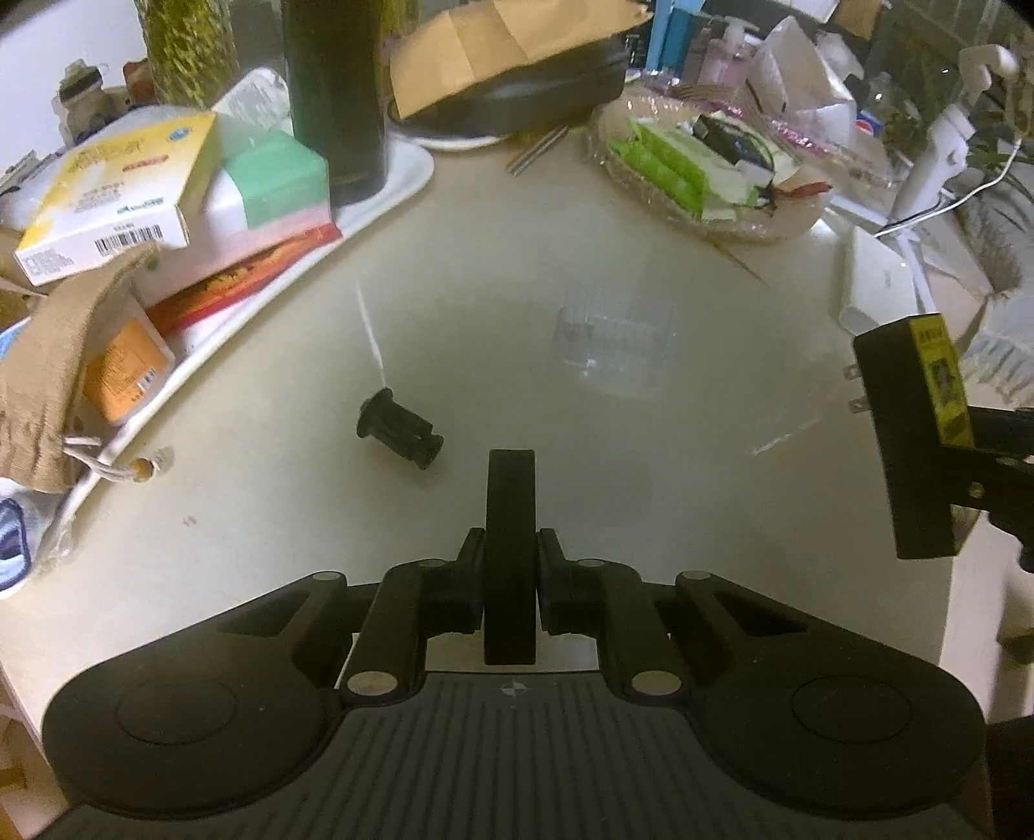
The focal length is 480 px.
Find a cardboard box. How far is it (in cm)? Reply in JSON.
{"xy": [159, 188], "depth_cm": 16.5}
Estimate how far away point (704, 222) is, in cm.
30.6
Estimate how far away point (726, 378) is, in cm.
25.3
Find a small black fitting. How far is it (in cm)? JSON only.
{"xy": [393, 424], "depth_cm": 19.8}
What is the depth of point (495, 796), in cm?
4.1
